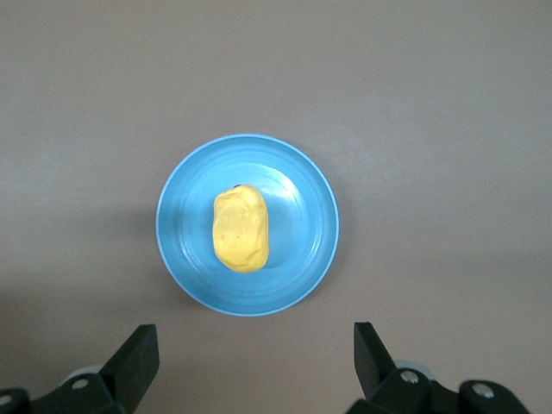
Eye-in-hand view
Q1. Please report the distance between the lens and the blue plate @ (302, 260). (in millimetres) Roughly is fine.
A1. ~371 millimetres

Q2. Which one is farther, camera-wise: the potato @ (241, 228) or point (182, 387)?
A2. point (182, 387)

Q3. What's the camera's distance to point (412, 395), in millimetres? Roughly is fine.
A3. ~96 millimetres

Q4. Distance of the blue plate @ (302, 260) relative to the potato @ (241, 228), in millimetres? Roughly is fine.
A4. ~85 millimetres

